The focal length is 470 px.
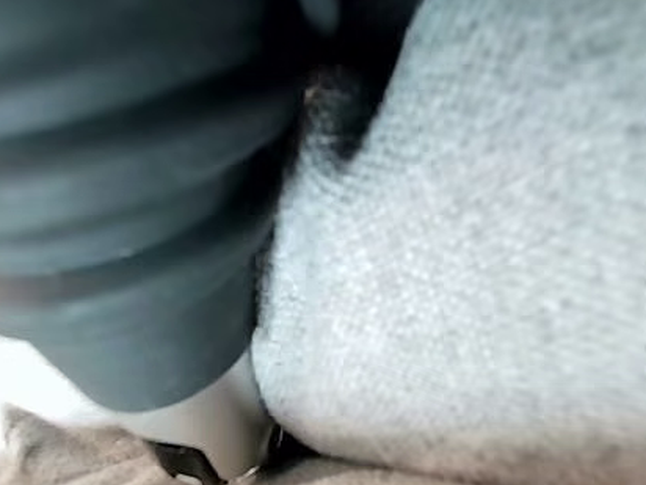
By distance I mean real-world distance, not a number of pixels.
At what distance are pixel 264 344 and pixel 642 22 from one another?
5.9cm

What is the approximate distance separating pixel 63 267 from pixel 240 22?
1.28 inches

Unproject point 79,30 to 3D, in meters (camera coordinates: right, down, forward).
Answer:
(-0.020, -0.017, 0.039)

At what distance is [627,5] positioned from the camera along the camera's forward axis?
0.147 feet

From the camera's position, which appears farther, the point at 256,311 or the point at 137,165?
the point at 256,311

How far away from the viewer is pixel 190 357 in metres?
0.065

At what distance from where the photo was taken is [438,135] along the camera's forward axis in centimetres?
7.1

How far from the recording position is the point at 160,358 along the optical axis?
0.065 m

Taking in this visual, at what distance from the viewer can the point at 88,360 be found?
0.063 m

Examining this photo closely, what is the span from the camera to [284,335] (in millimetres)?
69

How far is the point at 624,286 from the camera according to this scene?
0.047m

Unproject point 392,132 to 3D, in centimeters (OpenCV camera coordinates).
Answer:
(0.9, -1.4, 6.1)

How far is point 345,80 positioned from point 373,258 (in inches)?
0.93

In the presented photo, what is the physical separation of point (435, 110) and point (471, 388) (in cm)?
4.0

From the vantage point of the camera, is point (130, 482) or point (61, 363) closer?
point (61, 363)

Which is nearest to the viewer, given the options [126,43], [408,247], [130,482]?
[126,43]

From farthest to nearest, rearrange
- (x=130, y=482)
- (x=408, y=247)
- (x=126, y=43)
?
(x=130, y=482) → (x=408, y=247) → (x=126, y=43)

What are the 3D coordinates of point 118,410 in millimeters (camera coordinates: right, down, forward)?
(-30, 24, 68)

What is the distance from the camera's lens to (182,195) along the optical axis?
0.171 ft

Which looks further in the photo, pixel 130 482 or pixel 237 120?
pixel 130 482

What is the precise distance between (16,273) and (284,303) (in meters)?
0.033

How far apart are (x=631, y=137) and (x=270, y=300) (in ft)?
0.157

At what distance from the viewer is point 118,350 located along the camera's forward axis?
0.204 ft
